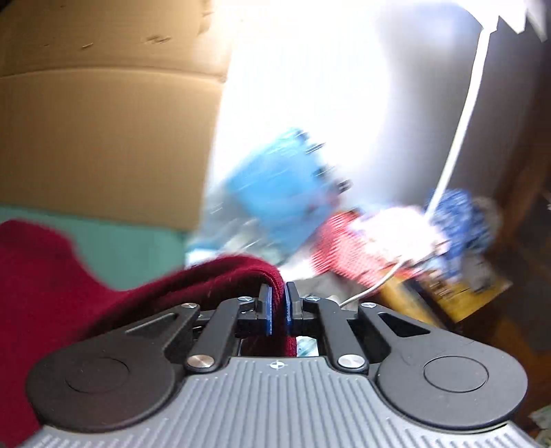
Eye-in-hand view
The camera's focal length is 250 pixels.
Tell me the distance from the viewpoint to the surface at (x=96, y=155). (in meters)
Its depth is about 0.382 meters.
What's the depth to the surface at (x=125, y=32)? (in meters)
The surface at (x=125, y=32) sits about 0.293 meters away.
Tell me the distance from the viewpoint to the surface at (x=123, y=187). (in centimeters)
Estimated at 42.7 centimeters.
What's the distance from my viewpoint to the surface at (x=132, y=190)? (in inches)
It's about 17.2 inches away.
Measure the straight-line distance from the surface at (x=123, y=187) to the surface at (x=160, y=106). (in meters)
Straight line: 0.169 meters.
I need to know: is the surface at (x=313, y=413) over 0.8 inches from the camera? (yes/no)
yes
